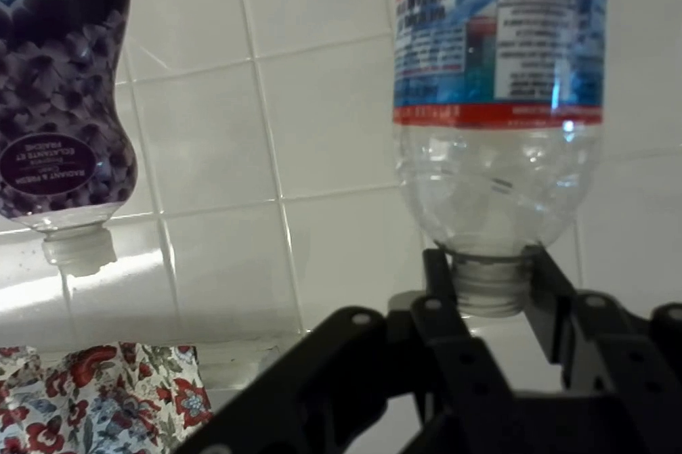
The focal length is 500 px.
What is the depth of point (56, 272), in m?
0.445
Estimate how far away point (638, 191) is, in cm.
33.0
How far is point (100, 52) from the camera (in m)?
0.239
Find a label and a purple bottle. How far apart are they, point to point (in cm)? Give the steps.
Label: pixel (500, 30), depth ≈ 12.9 cm
Purple bottle: pixel (43, 22), depth ≈ 22.3 cm
Difference in the image plane ≈ 19.0 cm
Depth difference = 22.3 − 12.9 = 9.4 cm
Distance = √(difference in the image plane² + depth difference²) = √(19.0² + 9.4²) = 21.2 cm
